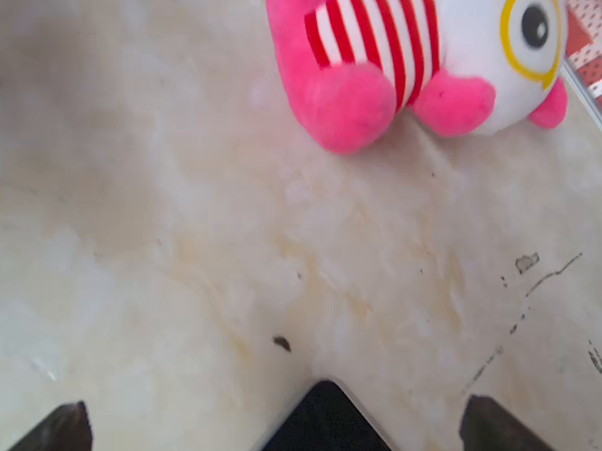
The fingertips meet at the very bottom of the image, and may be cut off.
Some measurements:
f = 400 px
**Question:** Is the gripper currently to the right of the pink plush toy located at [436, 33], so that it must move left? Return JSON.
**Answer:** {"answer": false}

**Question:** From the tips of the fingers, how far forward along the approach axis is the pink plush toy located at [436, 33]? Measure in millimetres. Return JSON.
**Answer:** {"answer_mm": 182}

